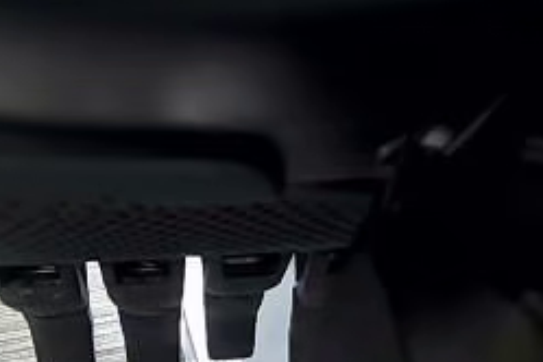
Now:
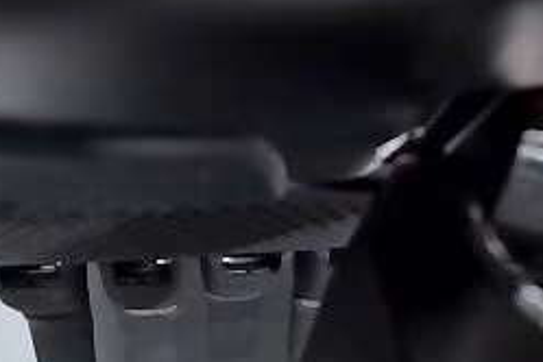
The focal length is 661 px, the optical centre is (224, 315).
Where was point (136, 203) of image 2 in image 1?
on the gripper
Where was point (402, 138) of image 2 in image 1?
on the gripper
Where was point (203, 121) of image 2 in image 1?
on the gripper
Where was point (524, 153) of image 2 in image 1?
moved
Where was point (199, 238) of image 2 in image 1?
on the gripper
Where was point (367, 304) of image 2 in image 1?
on the gripper
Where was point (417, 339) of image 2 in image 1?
on the gripper
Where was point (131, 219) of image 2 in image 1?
on the gripper
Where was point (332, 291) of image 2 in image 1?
on the gripper
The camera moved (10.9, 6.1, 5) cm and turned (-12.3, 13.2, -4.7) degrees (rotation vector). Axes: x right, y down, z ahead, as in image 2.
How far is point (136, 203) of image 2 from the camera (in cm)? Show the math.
Same point in image 1: it moves with the camera, so can't triangulate
Estimated depth ≈ 7.1 cm
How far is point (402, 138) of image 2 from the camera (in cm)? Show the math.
Same point in image 1: it moves with the camera, so can't triangulate
Estimated depth ≈ 6.0 cm
